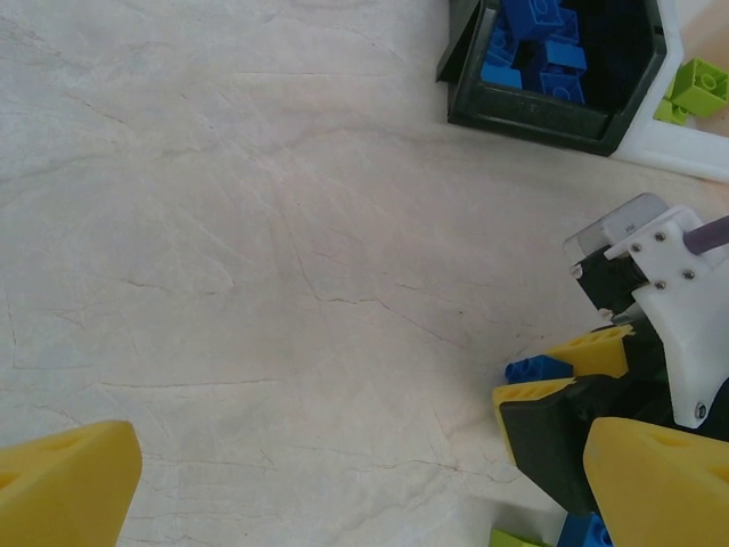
(1) The blue lego @ (535, 19) - up or down from the gripper's centerline in the wrist image? Reply in plain English.
Solution: Camera frame says up.
(2) distance from fingertips to the small blue plastic brick @ (535, 369)? Reply in plain English.
Solution: My estimate: 7.1 inches.
(3) Where's the blue lego @ (535, 19) relative to the claw, left or right? Reply in plain English.
Solution: Pretty sure it's right.
(4) how much further forward from the fingertips to the blue lego @ (535, 19)
Reply in plain English.
Solution: I'd say 11.9 inches.
